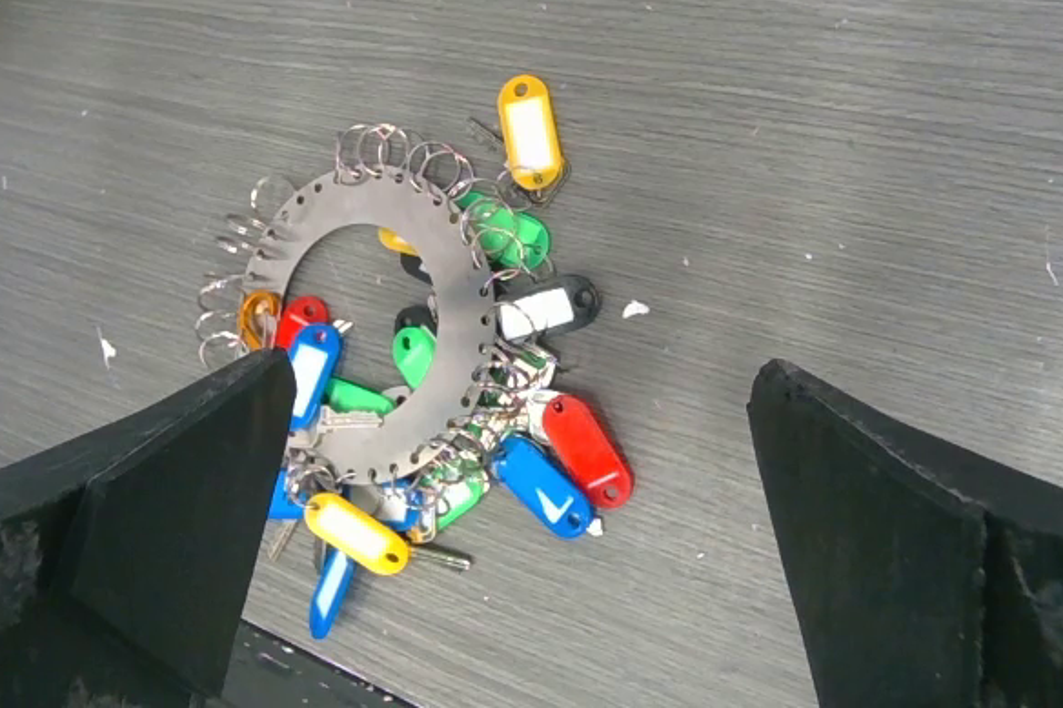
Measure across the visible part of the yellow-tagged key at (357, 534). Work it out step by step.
Physical size ≈ 4.9 cm
Edge pixels: (307, 502), (403, 565)
Apparent size = √((403 − 307)² + (565 − 502)²) = 115 px
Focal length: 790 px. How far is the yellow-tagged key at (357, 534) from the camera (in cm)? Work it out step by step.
Distance = focal length × physical size / apparent size = 790 × 4.9 / 115 = 33.7 cm
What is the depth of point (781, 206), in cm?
29.1
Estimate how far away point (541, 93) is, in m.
0.323
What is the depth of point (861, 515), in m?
0.099
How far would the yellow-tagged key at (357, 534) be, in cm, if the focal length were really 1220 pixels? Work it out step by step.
Distance = focal length × physical size / apparent size = 1220 × 4.9 / 115 = 52.0 cm
